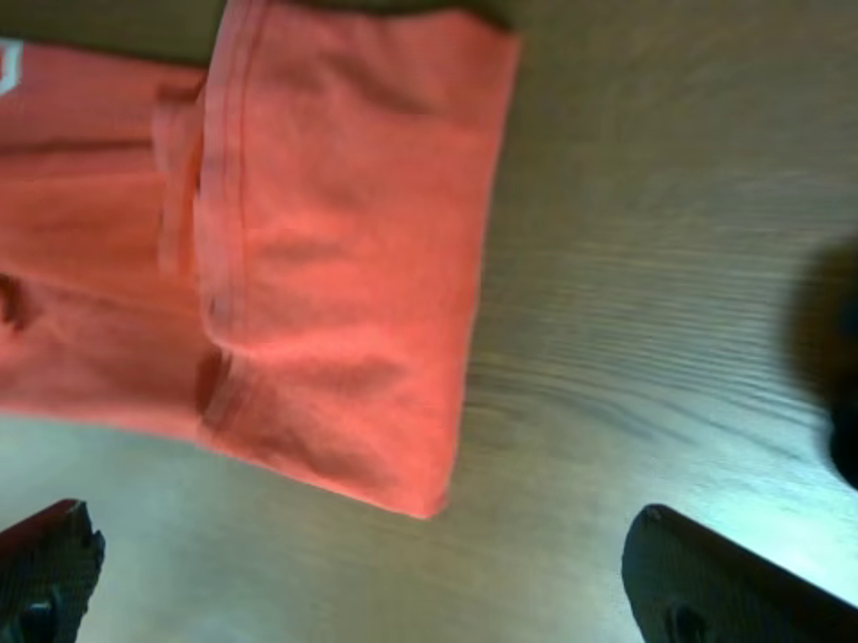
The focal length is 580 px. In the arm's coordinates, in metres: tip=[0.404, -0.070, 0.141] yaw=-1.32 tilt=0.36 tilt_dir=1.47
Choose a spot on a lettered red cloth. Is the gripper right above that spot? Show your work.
Lettered red cloth: pixel (129, 243)
Where the gripper would land: (489, 302)
Offset right in the image ≈ -0.155 m
Offset up in the image ≈ 0.016 m
Image right, in the arm's axes = (cos(yaw), sin(yaw)) = (cos(-1.32), sin(-1.32)) = (0.248, -0.969)
Image up, in the arm's axes = (-sin(yaw), cos(yaw)) = (0.969, 0.248)
Move = offset right × image right + offset up × image up = -0.155 × (0.248, -0.969) + 0.016 × (0.969, 0.248) = (-0.023, 0.154) m
Target = tip + move = (0.404, -0.070) + (-0.023, 0.154) = (0.381, 0.084) m
Distance to move = √((-0.023)² + 0.154²) = 0.156 m
Lined up (within 0.02 m)? 0.156 ≥ 0.02, so no
